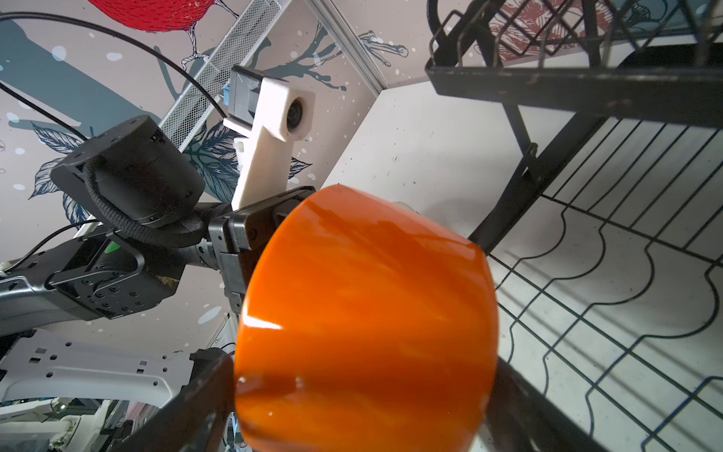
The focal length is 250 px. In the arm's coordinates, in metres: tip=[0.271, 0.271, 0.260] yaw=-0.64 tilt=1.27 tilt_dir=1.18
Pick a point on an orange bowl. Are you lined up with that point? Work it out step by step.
Orange bowl: at (367, 342)
Spot straight below the gripper: (357, 367)
Error right in the picture ~ 0.019 m
Error up in the picture ~ -0.001 m
Picture right, in the arm's axes = (cos(yaw), sin(yaw)) = (cos(-0.64), sin(-0.64)) = (0.802, -0.597)
Picture up, in the arm's axes = (-sin(yaw), cos(yaw)) = (0.597, 0.802)
Move = error right * picture right + error up * picture up = 0.019 * (0.802, -0.597) + (-0.001) * (0.597, 0.802) = (0.015, -0.012) m
Target = tip + move = (0.271, 0.271) + (0.015, -0.012) = (0.286, 0.259) m
Distance to move = sqrt(0.015**2 + (-0.012)**2) = 0.019 m
Lined up (within 0.02 m)? 0.019 < 0.02, so yes
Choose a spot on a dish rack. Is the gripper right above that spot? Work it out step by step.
Dish rack: at (598, 236)
Spot straight below the gripper: (357, 367)
Error right in the picture ~ 0.131 m
Error up in the picture ~ 0.127 m
Picture right, in the arm's axes = (cos(yaw), sin(yaw)) = (cos(-0.64), sin(-0.64)) = (0.802, -0.597)
Picture up, in the arm's axes = (-sin(yaw), cos(yaw)) = (0.597, 0.802)
Move = error right * picture right + error up * picture up = 0.131 * (0.802, -0.597) + 0.127 * (0.597, 0.802) = (0.181, 0.024) m
Target = tip + move = (0.271, 0.271) + (0.181, 0.024) = (0.452, 0.295) m
Distance to move = sqrt(0.181**2 + 0.024**2) = 0.183 m
Lined up (within 0.02 m)? 0.183 >= 0.02, so no
